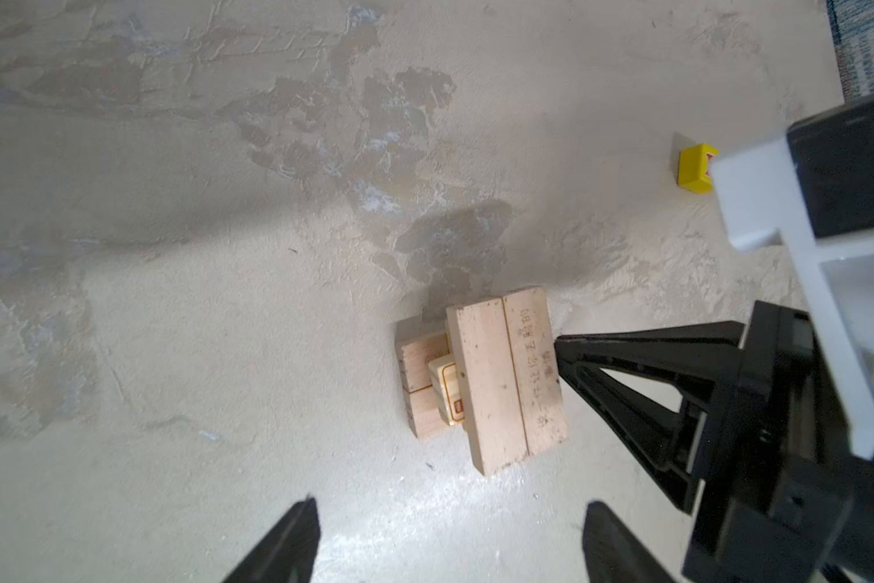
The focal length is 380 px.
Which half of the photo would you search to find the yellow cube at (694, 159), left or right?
Right.
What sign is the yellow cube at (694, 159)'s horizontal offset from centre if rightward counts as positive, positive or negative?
Positive.
